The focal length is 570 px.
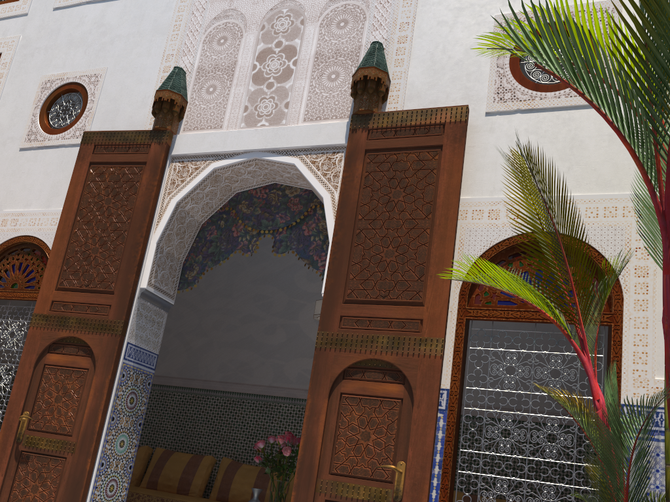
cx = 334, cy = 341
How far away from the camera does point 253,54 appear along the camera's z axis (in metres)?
3.27

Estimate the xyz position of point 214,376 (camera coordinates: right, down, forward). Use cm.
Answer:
(-114, 34, 547)

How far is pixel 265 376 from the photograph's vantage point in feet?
17.4

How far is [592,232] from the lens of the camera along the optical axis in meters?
2.39

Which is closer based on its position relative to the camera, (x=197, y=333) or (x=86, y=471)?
(x=86, y=471)

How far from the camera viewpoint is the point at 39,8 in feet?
13.3

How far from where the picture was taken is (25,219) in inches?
138

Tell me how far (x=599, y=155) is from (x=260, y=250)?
3.72 meters

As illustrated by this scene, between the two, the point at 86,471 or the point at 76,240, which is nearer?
the point at 86,471

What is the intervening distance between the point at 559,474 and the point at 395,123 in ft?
9.54

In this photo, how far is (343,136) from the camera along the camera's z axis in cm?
290

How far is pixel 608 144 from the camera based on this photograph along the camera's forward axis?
2.47 m

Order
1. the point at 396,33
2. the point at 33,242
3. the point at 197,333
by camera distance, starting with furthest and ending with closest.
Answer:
the point at 197,333, the point at 33,242, the point at 396,33

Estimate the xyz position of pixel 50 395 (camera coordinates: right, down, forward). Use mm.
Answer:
(-1474, 282, 2972)

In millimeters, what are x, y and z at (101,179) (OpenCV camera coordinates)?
(-1327, -923, 3260)

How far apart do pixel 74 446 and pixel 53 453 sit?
0.12 m

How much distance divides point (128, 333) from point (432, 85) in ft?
6.55

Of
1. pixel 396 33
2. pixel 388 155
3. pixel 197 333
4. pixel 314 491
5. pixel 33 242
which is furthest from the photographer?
pixel 197 333

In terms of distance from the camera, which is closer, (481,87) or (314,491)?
(314,491)

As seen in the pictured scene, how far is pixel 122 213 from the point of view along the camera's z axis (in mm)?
3164

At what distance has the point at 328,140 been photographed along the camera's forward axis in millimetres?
2926

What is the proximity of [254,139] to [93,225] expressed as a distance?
1016 millimetres

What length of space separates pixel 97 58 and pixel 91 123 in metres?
0.50
